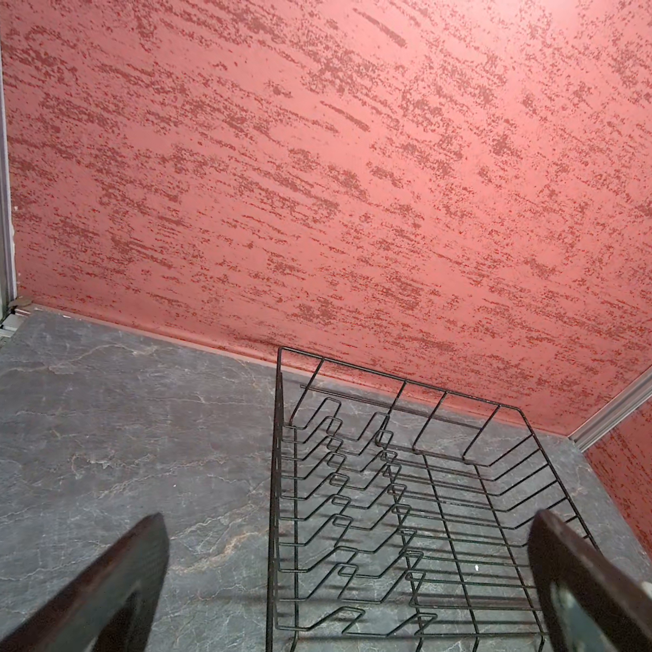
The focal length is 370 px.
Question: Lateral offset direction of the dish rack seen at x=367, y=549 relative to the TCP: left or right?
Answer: right

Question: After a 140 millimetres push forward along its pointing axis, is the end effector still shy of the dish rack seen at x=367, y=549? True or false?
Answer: true

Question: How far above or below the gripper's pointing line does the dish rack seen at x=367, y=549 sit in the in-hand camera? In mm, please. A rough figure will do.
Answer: down 367 millimetres

